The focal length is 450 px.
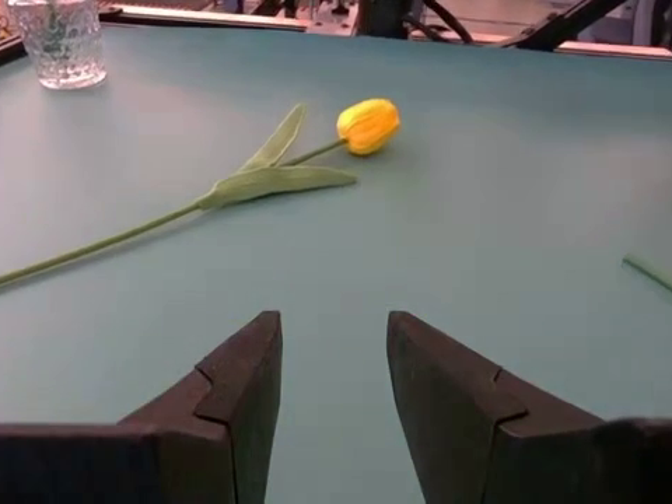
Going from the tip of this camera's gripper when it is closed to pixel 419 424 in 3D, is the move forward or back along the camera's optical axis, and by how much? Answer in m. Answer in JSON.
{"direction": "back", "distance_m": 0.023}

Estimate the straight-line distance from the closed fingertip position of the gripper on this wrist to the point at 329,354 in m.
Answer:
0.087

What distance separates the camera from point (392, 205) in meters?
0.283

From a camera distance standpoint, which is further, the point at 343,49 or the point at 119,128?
the point at 343,49

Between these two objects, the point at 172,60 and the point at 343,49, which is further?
the point at 343,49

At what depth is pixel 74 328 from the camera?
191mm

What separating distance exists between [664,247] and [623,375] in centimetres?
11.2

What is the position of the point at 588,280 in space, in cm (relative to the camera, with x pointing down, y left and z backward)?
(1.5, -13.0, -24.4)

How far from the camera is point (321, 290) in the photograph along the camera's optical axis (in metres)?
0.222

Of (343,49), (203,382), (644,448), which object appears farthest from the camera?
(343,49)

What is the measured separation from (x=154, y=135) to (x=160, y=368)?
213 millimetres

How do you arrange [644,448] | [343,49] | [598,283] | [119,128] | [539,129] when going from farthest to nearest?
[343,49]
[539,129]
[119,128]
[598,283]
[644,448]

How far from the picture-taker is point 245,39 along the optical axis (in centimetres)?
51.7

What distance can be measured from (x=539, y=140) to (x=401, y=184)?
5.44 inches

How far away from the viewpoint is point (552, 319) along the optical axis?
0.221m

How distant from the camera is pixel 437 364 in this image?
3.11 inches

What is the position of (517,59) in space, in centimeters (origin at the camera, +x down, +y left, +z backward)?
(-21.2, -19.8, -51.5)

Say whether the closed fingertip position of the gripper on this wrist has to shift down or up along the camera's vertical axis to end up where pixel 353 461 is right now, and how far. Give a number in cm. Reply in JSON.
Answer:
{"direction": "down", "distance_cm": 5.4}

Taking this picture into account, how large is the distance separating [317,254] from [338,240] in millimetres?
17

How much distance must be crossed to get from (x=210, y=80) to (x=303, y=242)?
0.827 ft

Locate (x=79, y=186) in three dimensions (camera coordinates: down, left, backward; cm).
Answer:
(-4.1, 16.2, -27.2)

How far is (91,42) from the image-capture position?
387mm

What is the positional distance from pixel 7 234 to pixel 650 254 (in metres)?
0.357

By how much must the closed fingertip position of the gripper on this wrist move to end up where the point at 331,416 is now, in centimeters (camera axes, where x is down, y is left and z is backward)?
(4.2, 0.3, -6.2)

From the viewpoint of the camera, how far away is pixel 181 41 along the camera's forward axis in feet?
1.641

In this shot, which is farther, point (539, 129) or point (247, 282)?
point (539, 129)

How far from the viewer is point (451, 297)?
226 mm
